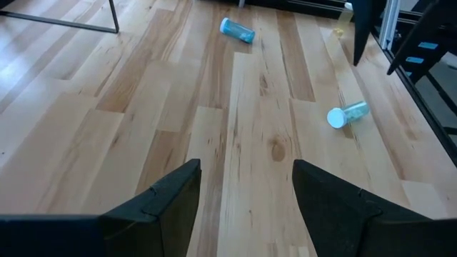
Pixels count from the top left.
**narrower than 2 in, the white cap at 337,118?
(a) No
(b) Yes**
b

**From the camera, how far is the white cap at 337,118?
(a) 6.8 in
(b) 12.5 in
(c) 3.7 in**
b

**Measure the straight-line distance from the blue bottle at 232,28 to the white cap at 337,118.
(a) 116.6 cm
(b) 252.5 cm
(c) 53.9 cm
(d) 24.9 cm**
d

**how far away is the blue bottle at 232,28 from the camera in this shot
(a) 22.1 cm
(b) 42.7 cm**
b

